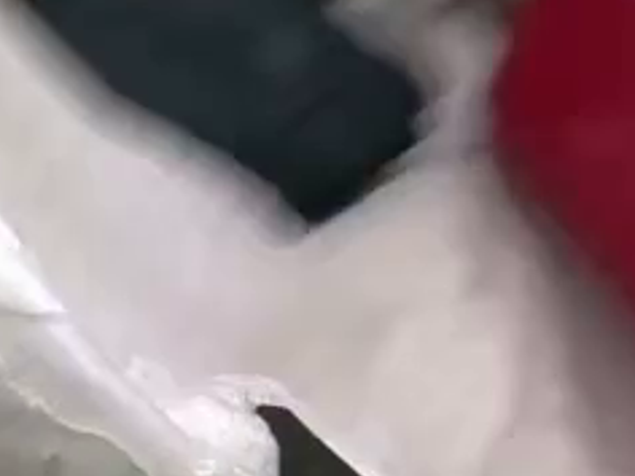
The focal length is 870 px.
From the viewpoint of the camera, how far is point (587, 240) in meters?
0.643

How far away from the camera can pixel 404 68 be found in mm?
637

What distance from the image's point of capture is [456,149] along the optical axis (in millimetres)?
723

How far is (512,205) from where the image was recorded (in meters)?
0.694

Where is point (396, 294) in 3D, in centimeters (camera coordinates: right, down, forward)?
(5.1, 4.0, 62.4)

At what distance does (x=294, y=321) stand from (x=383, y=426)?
92 millimetres

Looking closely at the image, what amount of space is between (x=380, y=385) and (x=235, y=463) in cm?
49.6

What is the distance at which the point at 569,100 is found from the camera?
24.16 inches

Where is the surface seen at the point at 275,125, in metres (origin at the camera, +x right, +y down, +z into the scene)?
(-0.031, -0.075, 0.594)

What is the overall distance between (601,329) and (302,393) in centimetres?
21.5

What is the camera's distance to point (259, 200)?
1.928 feet

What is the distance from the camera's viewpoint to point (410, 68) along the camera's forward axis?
0.639 m

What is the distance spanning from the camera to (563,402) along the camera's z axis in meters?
0.592

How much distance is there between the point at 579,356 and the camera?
0.617 metres

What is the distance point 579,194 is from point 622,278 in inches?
2.45

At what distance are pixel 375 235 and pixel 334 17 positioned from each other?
0.529 feet

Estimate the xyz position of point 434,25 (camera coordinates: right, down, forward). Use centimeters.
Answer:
(9.7, -18.6, 81.8)
